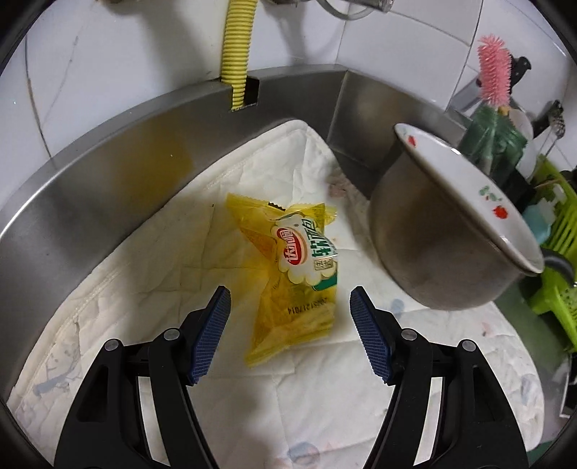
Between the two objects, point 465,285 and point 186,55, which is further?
point 465,285

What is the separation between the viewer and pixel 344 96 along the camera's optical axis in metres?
0.246

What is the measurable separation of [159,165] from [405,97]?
278 mm

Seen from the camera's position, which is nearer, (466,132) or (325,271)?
(325,271)

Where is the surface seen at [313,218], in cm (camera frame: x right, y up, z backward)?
(1.3, 0.8, -12.5)

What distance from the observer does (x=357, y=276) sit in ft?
0.571

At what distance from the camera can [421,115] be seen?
21.7 cm

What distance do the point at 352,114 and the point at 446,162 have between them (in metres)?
0.137

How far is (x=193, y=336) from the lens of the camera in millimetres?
73

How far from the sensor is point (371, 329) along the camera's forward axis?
84mm

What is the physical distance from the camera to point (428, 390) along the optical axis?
4.4 cm

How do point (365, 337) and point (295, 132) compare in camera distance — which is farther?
point (295, 132)

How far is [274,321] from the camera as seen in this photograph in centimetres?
10.4

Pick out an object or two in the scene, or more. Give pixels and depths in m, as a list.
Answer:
- yellow snack wrapper (291,270): 0.100 m
- yellow hose (236,47): 0.101 m
- white quilted cloth (162,270): 0.120 m
- steel pot (443,238): 0.119 m

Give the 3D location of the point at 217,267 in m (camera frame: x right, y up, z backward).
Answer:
(-0.051, -0.024, -0.150)

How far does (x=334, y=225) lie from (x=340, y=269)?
4.5 centimetres

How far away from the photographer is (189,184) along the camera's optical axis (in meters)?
0.126

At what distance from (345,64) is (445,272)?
28.0 centimetres
